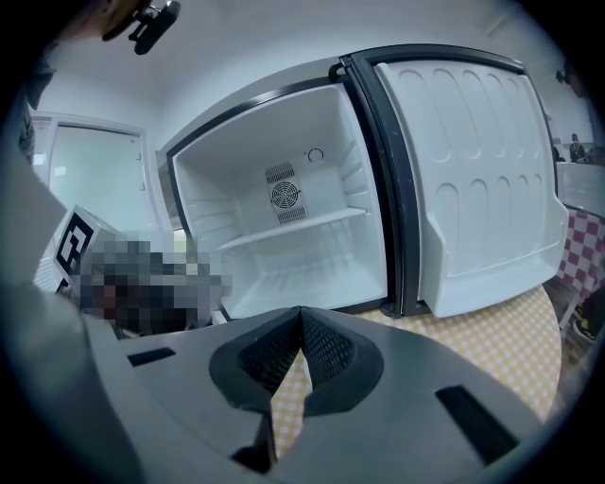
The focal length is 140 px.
[INFO] point (192, 151) camera distance: 9 inches
[INFO] point (401, 198) depth: 6 inches
[INFO] point (363, 312) depth (from camera): 12 inches
[INFO] camera range to point (402, 181): 6 inches
[INFO] lens-to-point (302, 108) distance: 9 inches
[INFO] distance between point (273, 148) and point (192, 151): 9 inches
[INFO] depth of point (273, 148): 15 inches
[INFO] estimated depth of point (319, 132): 13 inches
